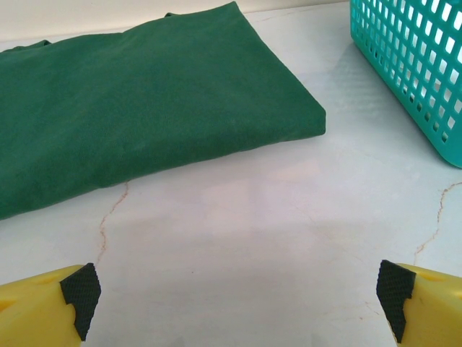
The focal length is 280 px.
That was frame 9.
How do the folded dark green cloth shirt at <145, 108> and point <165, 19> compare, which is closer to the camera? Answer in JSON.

{"value": "folded dark green cloth shirt at <145, 108>"}

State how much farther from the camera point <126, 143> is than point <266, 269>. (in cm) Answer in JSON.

{"value_cm": 3.1}

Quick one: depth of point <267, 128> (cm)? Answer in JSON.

{"value_cm": 19.8}

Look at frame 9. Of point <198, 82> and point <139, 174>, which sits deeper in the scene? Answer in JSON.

{"value": "point <198, 82>"}

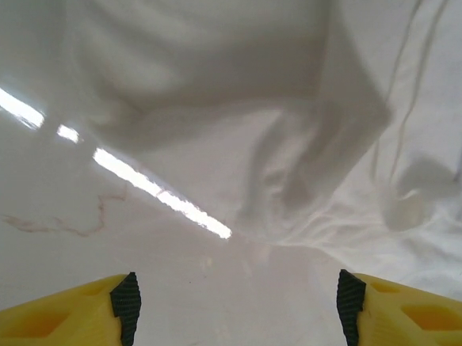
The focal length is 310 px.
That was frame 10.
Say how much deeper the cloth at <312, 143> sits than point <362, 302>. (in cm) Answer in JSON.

{"value_cm": 8.0}

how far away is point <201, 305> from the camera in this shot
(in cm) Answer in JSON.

{"value_cm": 20.7}

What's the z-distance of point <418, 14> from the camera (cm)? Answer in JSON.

{"value_cm": 13.2}

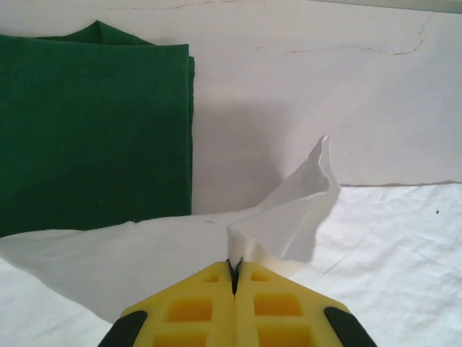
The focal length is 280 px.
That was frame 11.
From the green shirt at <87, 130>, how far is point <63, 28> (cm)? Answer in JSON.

{"value_cm": 10.9}

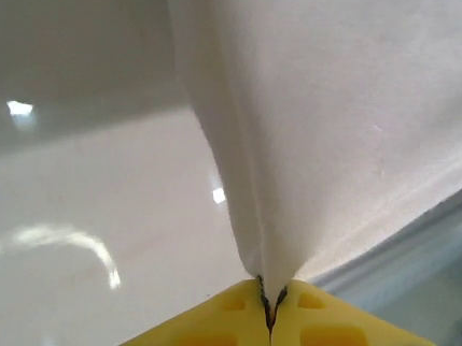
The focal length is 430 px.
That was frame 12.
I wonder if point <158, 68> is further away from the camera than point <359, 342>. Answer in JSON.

{"value": true}

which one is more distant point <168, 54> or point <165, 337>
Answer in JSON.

{"value": "point <168, 54>"}

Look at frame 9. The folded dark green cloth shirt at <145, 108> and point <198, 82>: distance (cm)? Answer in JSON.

{"value_cm": 4.8}

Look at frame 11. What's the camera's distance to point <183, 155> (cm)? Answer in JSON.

{"value_cm": 23.9}

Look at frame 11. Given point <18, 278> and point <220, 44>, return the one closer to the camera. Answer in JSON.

{"value": "point <18, 278>"}

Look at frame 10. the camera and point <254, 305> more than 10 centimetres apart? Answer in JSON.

{"value": true}

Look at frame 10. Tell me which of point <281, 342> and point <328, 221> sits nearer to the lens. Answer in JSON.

{"value": "point <328, 221>"}

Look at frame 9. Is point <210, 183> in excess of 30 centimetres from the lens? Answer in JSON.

{"value": false}

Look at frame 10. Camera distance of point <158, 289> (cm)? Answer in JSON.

{"value_cm": 18.8}

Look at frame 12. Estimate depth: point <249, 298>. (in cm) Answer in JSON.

{"value_cm": 8.4}

